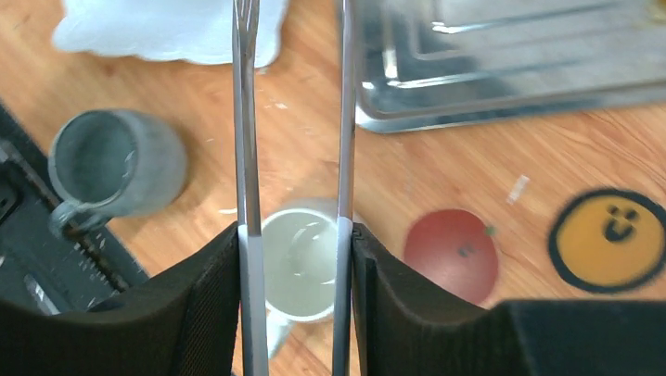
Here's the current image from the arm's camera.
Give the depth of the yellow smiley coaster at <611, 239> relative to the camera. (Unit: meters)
0.32
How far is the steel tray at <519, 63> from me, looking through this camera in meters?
0.34
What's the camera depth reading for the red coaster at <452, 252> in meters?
0.34
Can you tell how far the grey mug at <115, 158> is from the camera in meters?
0.38
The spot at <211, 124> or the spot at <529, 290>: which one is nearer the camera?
spot at <529, 290>
